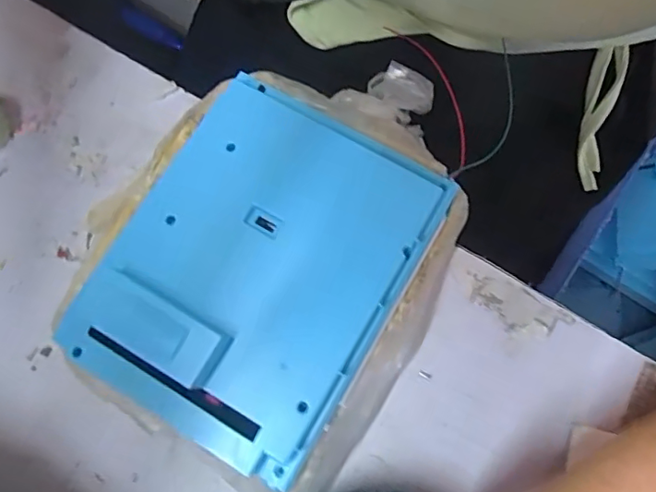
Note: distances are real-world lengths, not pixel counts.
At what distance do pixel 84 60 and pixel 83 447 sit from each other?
0.231 meters

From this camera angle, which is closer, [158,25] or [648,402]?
[648,402]

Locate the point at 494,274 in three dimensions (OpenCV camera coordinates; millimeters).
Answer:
(93, 16, 293)

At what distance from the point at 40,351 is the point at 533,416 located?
26.8cm

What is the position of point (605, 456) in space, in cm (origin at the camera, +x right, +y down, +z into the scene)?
(10.1, 7.6, 19.1)

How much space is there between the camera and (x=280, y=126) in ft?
0.852

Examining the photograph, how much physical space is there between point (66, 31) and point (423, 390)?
314 millimetres

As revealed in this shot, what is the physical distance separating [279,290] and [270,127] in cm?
8.0

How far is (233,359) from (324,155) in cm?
10.2

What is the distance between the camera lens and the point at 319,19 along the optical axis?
0.367 metres

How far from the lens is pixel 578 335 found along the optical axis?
281 millimetres

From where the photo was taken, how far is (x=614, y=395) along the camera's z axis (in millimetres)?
273

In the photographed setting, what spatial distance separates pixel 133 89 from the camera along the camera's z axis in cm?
33.5

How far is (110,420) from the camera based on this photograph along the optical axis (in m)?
0.295

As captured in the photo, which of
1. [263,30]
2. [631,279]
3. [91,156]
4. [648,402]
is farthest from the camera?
[631,279]

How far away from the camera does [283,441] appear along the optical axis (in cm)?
22.8

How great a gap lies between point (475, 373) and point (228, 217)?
153 mm

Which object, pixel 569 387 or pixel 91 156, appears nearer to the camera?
pixel 569 387

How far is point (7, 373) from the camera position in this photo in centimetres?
30.5

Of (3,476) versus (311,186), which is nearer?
(311,186)

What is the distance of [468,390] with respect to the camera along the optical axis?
0.283 meters

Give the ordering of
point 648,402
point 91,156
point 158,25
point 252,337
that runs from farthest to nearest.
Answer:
point 158,25
point 91,156
point 648,402
point 252,337

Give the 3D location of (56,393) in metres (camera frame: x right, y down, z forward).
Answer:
(-0.145, 0.079, 0.301)
